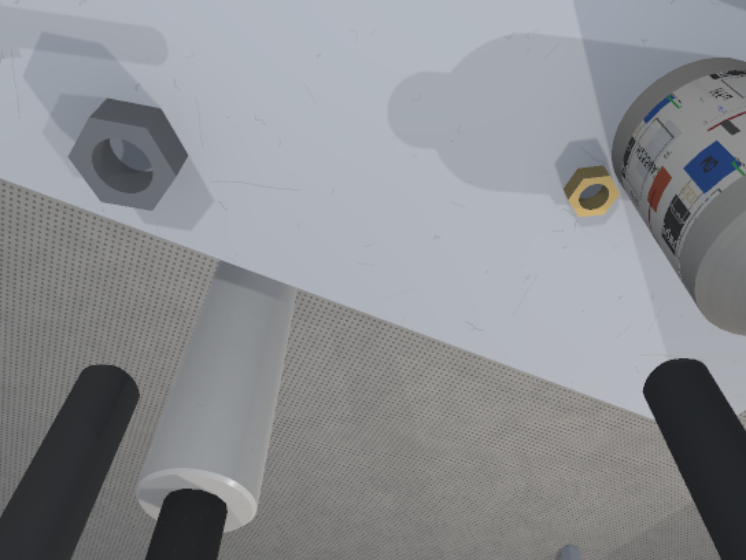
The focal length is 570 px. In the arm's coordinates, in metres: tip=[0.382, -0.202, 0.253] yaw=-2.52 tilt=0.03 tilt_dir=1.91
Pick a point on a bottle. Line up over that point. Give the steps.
Bottle: pixel (722, 190)
Spot straight below the gripper: (385, 90)
Offset right in the image ≈ 0.103 m
Offset up in the image ≈ -0.006 m
Image right, in the arm's axes = (cos(yaw), sin(yaw)) = (cos(-2.52), sin(-2.52)) = (-0.813, -0.582)
Image up, in the arm's axes = (-sin(yaw), cos(yaw)) = (0.582, -0.813)
Move = offset right × image right + offset up × image up = 0.103 × (-0.813, -0.582) + (-0.006) × (0.582, -0.813) = (-0.087, -0.055) m
New position = tip + move = (0.382, -0.202) + (-0.087, -0.055) = (0.295, -0.257) m
Distance to move = √((-0.087)² + (-0.055)²) = 0.103 m
Lined up before the move (within 0.02 m)? 0.103 ≥ 0.02, so no
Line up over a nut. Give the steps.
Nut: pixel (595, 201)
Spot straight below the gripper: (385, 90)
Offset right in the image ≈ 0.095 m
Offset up in the image ≈ -0.051 m
Image right, in the arm's axes = (cos(yaw), sin(yaw)) = (cos(-2.52), sin(-2.52)) = (-0.813, -0.582)
Image up, in the arm's axes = (-sin(yaw), cos(yaw)) = (0.582, -0.813)
Move = offset right × image right + offset up × image up = 0.095 × (-0.813, -0.582) + (-0.051) × (0.582, -0.813) = (-0.107, -0.014) m
New position = tip + move = (0.382, -0.202) + (-0.107, -0.014) = (0.275, -0.216) m
Distance to move = √((-0.107)² + (-0.014)²) = 0.108 m
Lined up before the move (within 0.02 m)? 0.108 ≥ 0.02, so no
